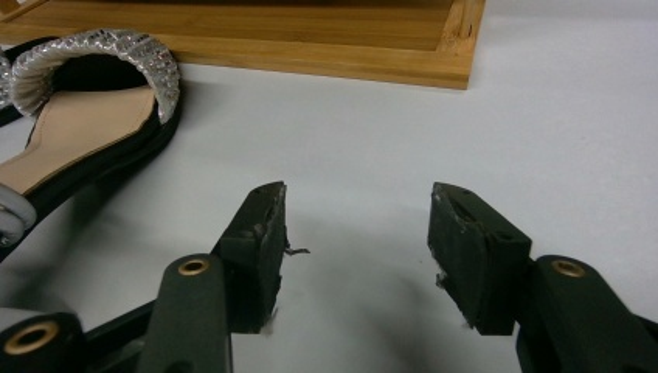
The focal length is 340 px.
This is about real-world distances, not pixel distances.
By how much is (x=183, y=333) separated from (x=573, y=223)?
0.135m

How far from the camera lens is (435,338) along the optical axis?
10.8cm

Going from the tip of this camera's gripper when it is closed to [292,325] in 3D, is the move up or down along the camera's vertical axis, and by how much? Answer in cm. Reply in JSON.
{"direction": "down", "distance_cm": 4.2}

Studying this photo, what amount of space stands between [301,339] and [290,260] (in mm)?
30

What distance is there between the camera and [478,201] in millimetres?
84

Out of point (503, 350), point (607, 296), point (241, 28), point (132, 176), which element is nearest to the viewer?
point (607, 296)

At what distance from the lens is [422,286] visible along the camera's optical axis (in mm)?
118

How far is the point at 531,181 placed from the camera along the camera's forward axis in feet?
0.455

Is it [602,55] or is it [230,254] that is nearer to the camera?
[230,254]

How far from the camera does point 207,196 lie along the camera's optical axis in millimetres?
160

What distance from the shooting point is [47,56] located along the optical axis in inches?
6.88

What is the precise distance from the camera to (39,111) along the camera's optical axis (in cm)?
20.4

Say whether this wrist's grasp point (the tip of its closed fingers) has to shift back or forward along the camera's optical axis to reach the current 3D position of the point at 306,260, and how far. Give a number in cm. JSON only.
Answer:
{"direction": "forward", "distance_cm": 1.9}

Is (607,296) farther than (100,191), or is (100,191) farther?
(100,191)

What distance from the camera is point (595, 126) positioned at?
15.1cm

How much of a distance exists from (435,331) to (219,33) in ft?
0.820

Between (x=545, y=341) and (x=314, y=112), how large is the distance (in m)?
0.151

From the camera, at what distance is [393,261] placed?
4.95 inches

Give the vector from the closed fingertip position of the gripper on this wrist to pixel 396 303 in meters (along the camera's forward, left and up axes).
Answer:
(0.004, -0.015, -0.034)

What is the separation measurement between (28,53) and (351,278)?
203 mm

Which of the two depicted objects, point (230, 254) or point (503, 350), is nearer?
point (230, 254)

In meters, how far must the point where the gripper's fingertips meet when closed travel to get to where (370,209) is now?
0.031

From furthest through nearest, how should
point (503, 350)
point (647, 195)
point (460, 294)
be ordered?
point (647, 195)
point (503, 350)
point (460, 294)

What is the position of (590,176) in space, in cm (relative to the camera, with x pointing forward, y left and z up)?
(13.6, -10.6, 0.4)

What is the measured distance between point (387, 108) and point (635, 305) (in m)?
0.127

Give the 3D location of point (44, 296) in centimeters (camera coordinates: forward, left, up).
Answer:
(13.9, 11.8, -4.6)

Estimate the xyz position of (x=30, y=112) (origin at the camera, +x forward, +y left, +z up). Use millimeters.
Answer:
(200, 178, 44)
